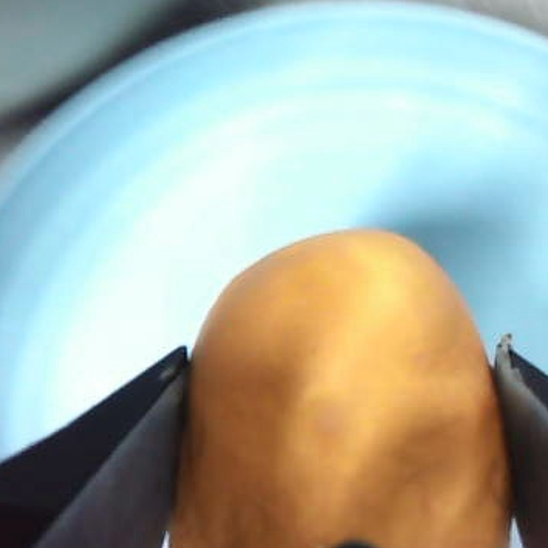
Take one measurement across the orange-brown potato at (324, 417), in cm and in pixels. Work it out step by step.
Physical span ~ 5.0 cm
Endpoints: (188, 417), (499, 417)
Apparent span = 499 - 188 = 311 px
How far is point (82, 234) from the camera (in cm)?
18.2
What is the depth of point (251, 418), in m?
0.10
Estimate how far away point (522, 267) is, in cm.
17.8
